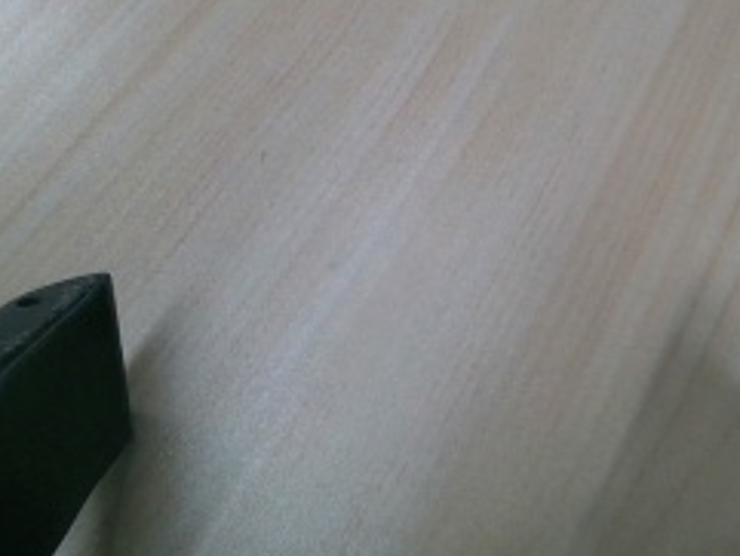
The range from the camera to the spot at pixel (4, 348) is 7 cm.
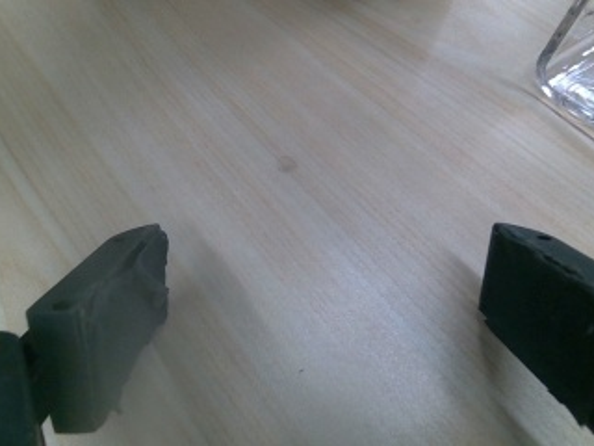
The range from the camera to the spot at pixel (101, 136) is 13 cm.
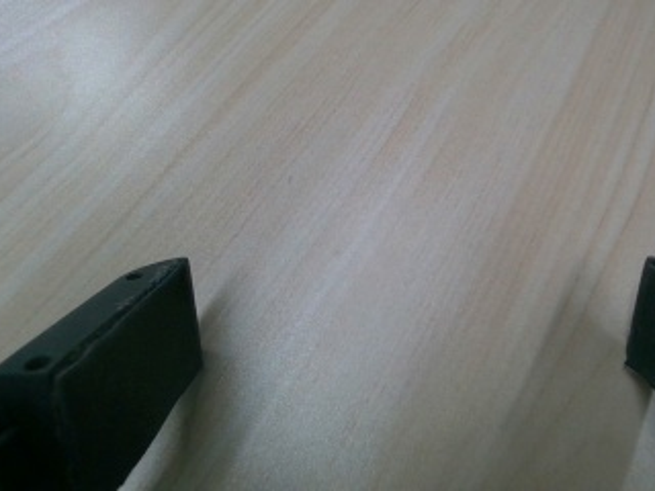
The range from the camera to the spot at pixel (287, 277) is 11 cm.
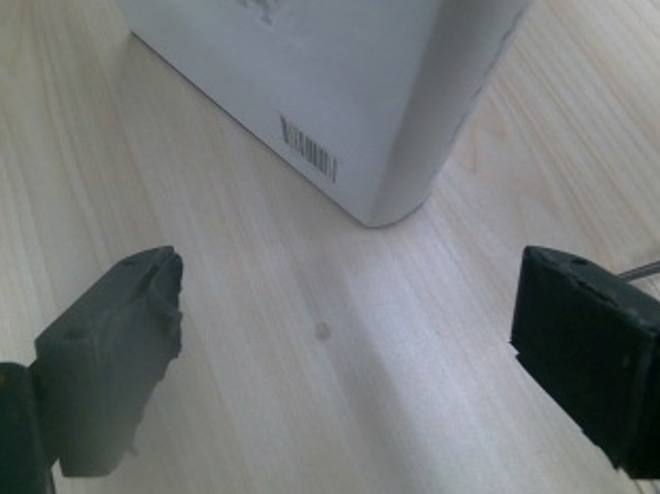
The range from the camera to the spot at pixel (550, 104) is 21 cm.
